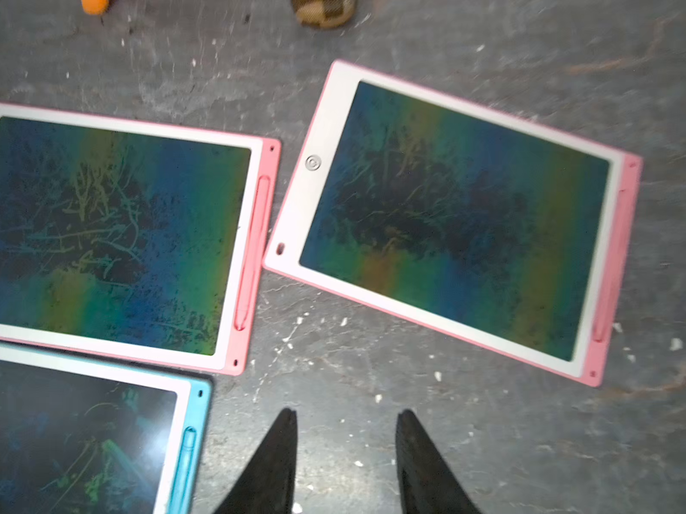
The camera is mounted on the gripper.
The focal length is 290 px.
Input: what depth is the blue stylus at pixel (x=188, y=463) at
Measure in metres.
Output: The depth is 0.223 m.
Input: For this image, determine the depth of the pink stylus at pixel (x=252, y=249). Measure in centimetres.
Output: 24.5 cm, roughly.
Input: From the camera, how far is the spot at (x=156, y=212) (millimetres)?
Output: I'd say 251 mm.
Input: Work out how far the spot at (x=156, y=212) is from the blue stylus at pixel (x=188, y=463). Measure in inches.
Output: Just about 7.4 in.
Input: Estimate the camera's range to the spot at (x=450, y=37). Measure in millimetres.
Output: I'd say 269 mm.
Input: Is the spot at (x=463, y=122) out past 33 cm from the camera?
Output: no
